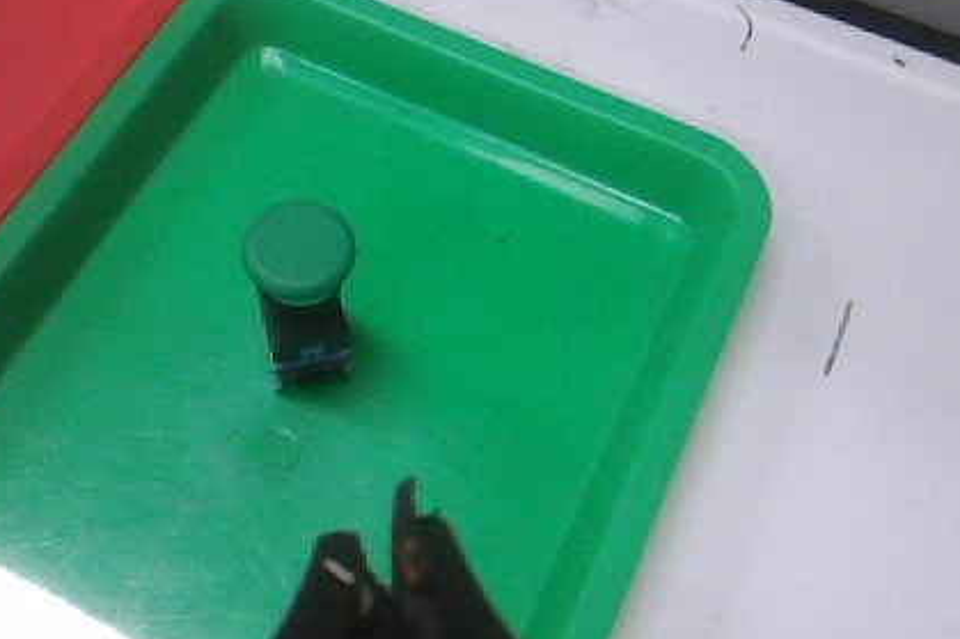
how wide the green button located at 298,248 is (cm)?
I'd estimate 3.6 cm.

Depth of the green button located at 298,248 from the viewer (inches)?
The depth is 14.6 in.

